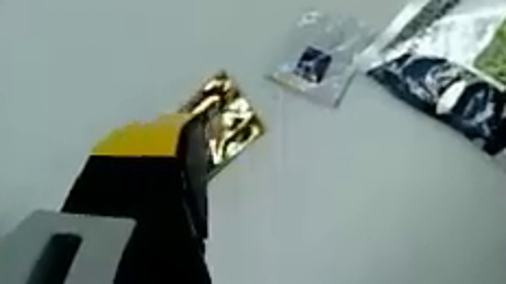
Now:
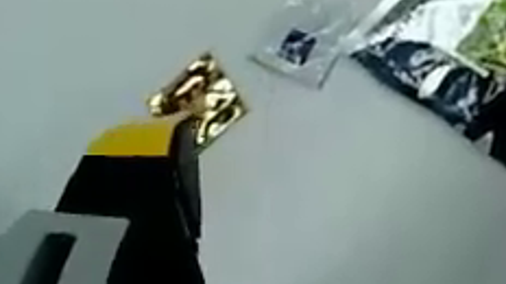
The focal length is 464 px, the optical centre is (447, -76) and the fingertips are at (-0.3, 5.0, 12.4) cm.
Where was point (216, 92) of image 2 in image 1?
[233, 111]
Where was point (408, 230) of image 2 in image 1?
[428, 245]
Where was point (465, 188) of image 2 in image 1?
[484, 202]
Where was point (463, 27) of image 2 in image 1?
[479, 41]
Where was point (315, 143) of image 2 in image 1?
[333, 161]
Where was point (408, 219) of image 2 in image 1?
[428, 234]
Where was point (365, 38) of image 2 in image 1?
[381, 54]
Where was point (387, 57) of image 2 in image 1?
[403, 74]
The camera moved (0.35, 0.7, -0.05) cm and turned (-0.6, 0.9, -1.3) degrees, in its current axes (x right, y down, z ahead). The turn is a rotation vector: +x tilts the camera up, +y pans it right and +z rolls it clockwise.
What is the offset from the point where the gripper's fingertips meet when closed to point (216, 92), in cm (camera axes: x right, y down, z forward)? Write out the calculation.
Same point in image 1: (233, 111)
Lens distortion: too large to triangulate
Depth by eye ~ 26.7 cm
Right of the camera ~ -15.4 cm
Down from the camera ~ 11.2 cm
Offset = (right, down, depth) - fingertips = (-15.4, 11.2, 26.7) - (-0.3, 5.0, 12.4) = (-15.1, 6.2, 14.3) cm
Between the fingers? no
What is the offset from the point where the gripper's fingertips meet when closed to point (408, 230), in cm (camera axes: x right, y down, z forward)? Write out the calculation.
Same point in image 1: (428, 245)
Lens distortion: too large to triangulate
Depth by eye ~ 20.1 cm
Right of the camera ~ -2.0 cm
Down from the camera ~ 15.8 cm
Offset = (right, down, depth) - fingertips = (-2.0, 15.8, 20.1) - (-0.3, 5.0, 12.4) = (-1.7, 10.8, 7.7) cm
Between the fingers? no
